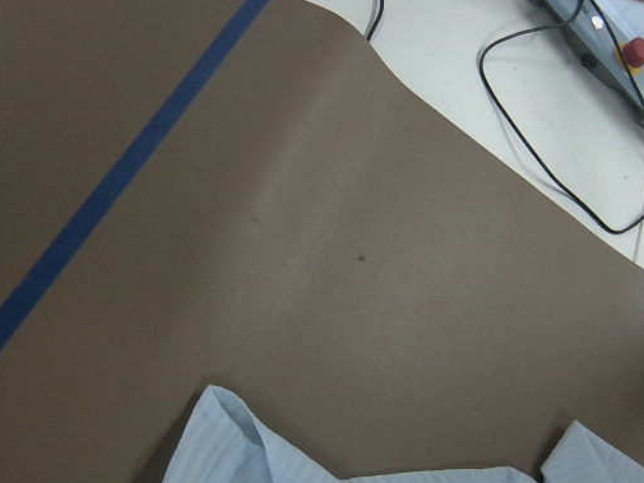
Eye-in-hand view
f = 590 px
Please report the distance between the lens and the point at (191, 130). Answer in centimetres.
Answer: about 28.8 centimetres
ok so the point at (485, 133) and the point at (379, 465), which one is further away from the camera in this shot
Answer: the point at (485, 133)
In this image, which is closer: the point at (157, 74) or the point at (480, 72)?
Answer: the point at (157, 74)
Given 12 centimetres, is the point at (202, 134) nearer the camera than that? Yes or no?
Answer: no
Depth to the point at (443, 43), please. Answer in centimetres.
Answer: about 54.4 centimetres
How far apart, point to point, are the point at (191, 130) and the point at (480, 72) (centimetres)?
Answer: about 35.7 centimetres
